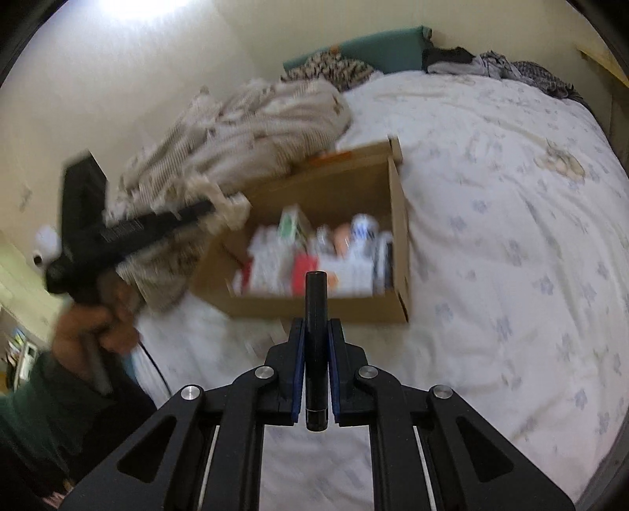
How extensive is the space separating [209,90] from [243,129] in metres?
1.30

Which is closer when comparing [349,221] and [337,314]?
[337,314]

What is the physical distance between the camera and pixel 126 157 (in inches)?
40.83

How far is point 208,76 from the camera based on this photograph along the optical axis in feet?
3.85

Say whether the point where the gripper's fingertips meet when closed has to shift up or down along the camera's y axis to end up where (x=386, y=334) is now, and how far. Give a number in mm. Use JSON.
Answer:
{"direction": "down", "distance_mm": 46}

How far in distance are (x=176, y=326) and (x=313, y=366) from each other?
429mm

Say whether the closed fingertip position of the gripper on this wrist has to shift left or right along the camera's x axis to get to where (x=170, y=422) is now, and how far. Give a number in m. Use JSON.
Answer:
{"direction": "left", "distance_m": 0.041}

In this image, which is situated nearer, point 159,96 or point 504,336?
point 504,336

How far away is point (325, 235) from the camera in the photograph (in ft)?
1.07

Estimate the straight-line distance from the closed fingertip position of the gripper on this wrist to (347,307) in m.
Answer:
0.10

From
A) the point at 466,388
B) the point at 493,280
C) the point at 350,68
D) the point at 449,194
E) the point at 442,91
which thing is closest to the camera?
the point at 466,388

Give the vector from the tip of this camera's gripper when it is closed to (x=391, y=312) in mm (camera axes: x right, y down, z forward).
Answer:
(72, 14, 95)

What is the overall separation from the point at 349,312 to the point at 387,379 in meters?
0.17

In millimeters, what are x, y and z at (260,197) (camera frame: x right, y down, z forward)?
(-90, -101, 375)

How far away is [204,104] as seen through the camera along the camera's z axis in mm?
1165

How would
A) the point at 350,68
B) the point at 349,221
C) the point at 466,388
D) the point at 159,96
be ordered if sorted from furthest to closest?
the point at 159,96 > the point at 350,68 > the point at 349,221 > the point at 466,388

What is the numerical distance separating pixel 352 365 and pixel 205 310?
0.39 metres

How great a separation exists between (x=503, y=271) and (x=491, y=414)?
161 millimetres

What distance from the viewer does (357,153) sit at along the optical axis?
0.45 m

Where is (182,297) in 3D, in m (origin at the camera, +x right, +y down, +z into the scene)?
(-0.286, 0.080, 0.458)

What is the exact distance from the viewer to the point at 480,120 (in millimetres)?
377

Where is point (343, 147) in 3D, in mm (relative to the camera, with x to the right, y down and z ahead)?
(62, -257, 504)

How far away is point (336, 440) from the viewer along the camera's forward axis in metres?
0.20

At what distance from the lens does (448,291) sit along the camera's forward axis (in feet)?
0.81

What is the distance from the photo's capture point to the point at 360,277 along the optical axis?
0.824 feet

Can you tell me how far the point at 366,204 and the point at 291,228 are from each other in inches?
4.59

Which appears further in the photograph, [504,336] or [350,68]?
[350,68]
